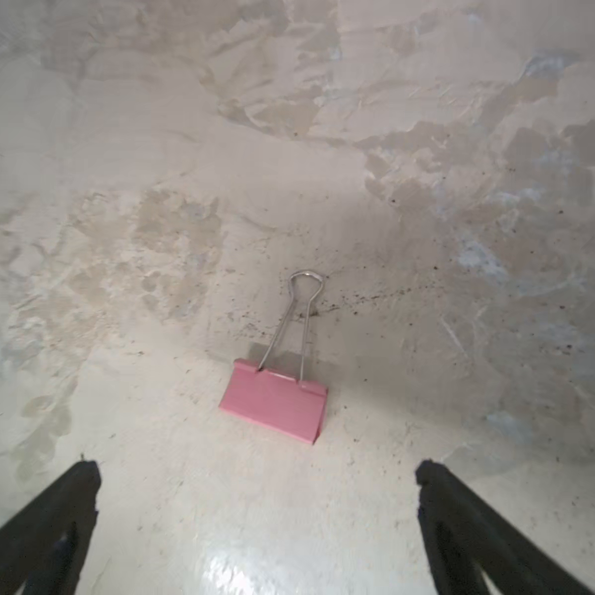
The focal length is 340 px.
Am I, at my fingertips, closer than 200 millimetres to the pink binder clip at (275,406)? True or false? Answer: true
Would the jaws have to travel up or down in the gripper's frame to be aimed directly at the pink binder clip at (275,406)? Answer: down
